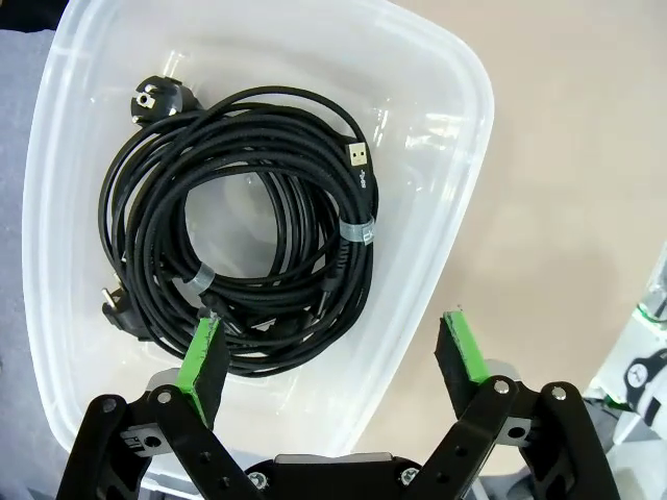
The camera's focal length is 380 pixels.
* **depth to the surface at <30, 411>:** 52.9in.
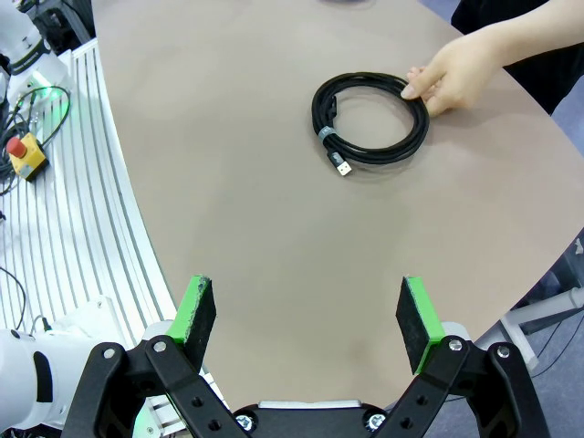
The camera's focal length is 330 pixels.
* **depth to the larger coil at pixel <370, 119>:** 15.7in.
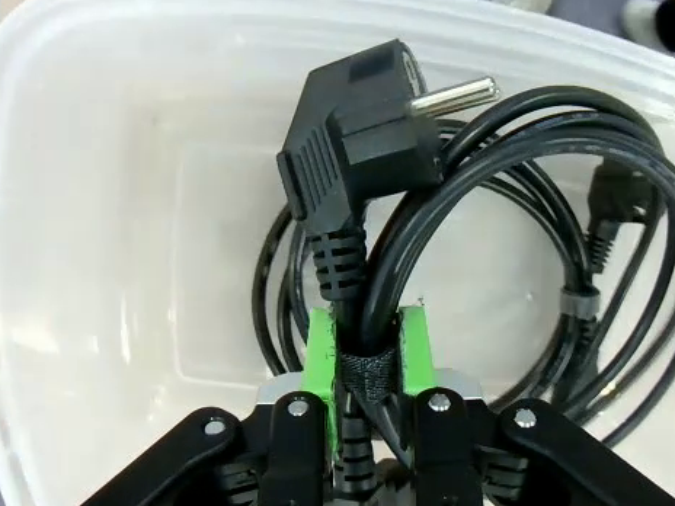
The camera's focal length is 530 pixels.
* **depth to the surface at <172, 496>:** 3.6in.
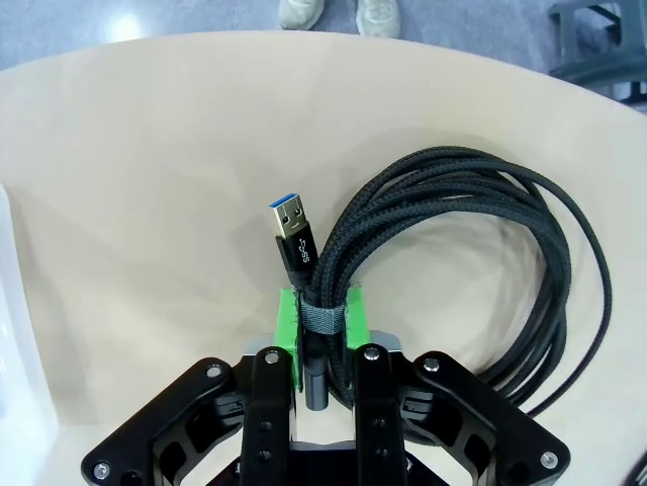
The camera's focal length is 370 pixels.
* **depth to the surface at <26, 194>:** 5.6in.
